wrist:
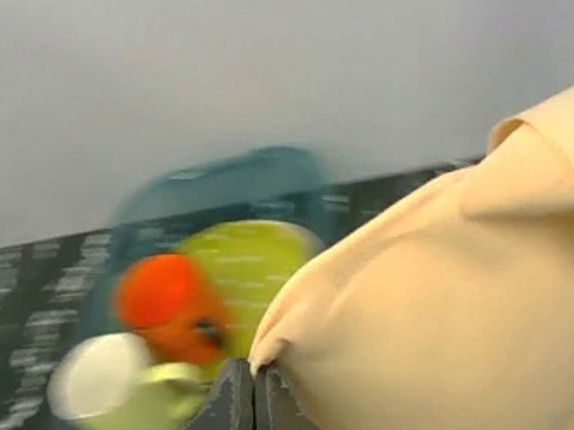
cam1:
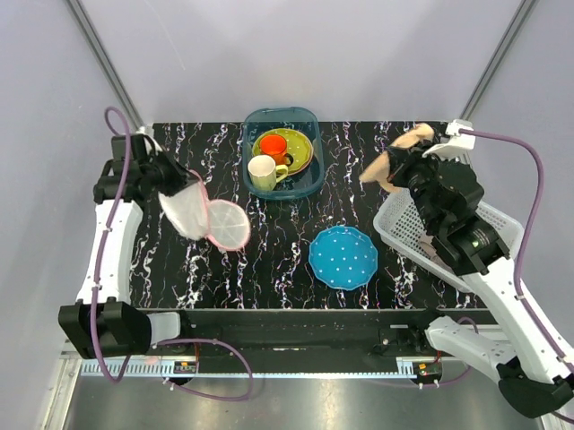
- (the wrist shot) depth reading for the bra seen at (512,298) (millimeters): 152
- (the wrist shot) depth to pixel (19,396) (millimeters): 728
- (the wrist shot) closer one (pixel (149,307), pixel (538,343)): pixel (538,343)
